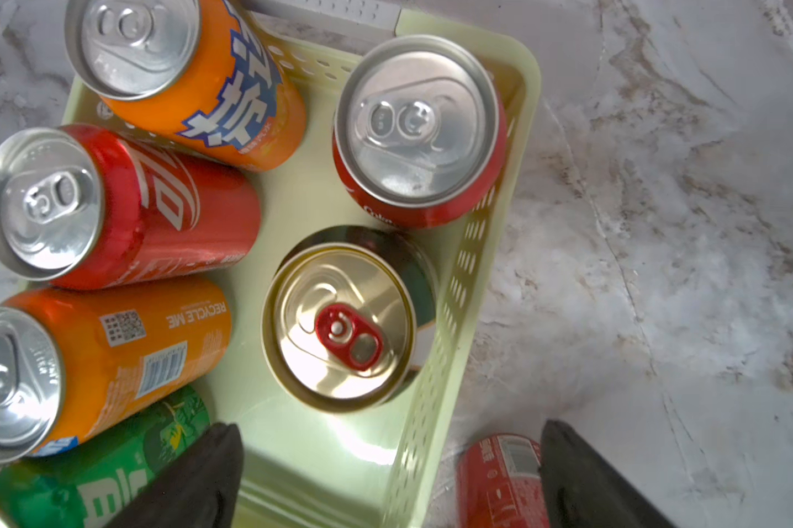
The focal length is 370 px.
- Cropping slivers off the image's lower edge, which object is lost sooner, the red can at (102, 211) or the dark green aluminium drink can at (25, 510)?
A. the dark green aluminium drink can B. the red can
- A
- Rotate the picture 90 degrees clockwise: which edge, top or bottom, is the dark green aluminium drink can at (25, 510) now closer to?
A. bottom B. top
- B
